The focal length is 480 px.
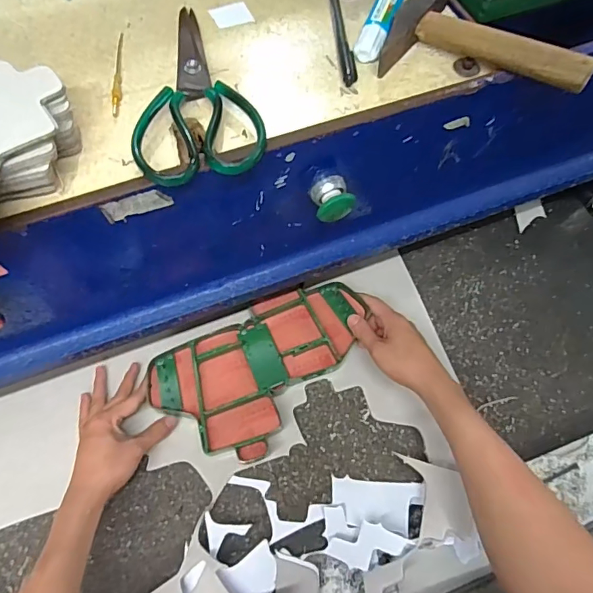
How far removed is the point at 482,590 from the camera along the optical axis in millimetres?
535

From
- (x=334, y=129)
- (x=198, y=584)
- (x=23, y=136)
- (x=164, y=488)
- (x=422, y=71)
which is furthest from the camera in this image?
(x=164, y=488)

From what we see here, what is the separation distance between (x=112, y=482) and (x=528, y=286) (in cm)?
60.2

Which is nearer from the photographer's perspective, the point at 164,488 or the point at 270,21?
the point at 270,21

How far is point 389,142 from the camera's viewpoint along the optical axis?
0.429 metres

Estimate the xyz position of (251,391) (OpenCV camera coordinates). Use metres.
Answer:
(-0.057, 0.119, 0.600)

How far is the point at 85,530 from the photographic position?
0.466m

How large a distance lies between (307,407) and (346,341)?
3.85 inches

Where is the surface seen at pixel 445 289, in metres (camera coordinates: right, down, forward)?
(0.212, -0.011, 0.691)

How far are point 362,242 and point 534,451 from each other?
34.0cm

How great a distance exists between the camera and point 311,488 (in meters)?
0.581

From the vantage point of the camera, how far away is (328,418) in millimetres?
613

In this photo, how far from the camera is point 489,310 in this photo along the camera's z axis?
680 millimetres

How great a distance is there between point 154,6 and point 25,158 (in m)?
0.232

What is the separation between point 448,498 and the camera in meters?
0.540

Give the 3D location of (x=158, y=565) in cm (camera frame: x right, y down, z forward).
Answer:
(-15.6, 30.3, 54.2)

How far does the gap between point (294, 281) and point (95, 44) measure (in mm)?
314

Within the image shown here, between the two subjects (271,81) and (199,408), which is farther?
(199,408)

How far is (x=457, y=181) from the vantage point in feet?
1.807

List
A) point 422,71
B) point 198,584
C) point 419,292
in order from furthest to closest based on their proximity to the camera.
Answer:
point 419,292 > point 198,584 > point 422,71

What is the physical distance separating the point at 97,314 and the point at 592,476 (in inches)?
24.96

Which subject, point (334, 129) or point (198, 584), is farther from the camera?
point (198, 584)

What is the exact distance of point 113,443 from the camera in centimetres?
52.2
